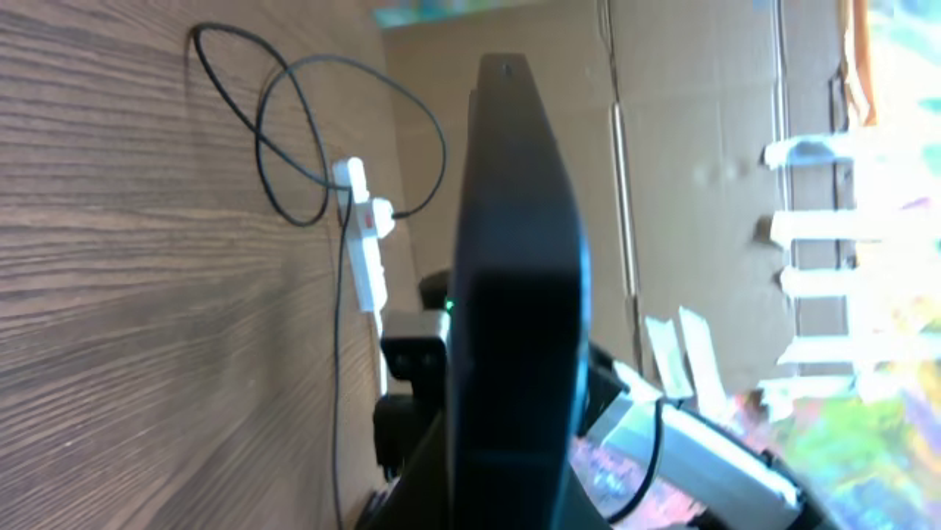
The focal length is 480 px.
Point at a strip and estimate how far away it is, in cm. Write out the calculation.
Pixel: (362, 252)
Endpoints: (357, 158), (384, 306)
Apparent size = sqrt((384 - 357)^2 + (306 - 158)^2) = 150 px
True size: about 20.8 cm
Depth = focal length * true size / apparent size = 480 * 20.8 / 150 = 66.6 cm
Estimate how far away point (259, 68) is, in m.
0.46
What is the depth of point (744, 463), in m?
0.40
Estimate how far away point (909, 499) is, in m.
0.96
